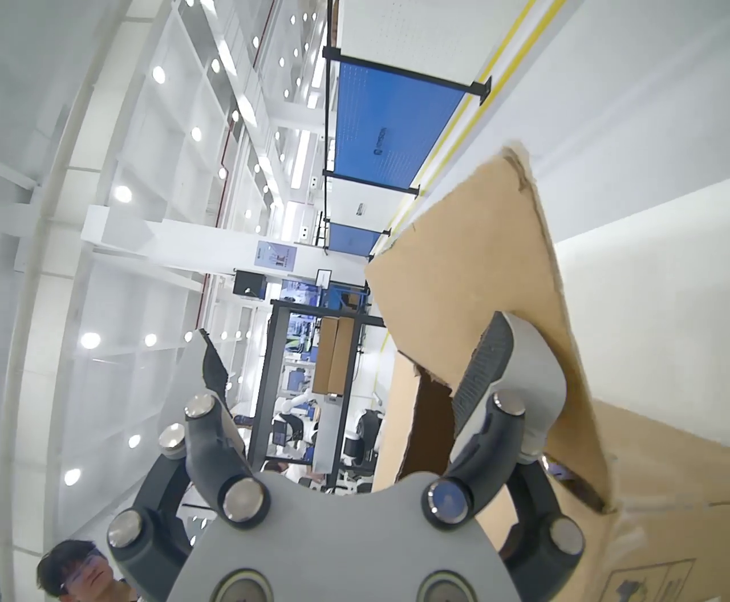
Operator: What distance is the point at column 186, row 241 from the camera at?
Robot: 4.30 m or so.
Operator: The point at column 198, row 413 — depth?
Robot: Close to 0.08 m.
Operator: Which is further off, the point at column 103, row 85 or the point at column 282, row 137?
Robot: That's the point at column 282, row 137.
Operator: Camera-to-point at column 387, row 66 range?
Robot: I'd say 1.79 m.
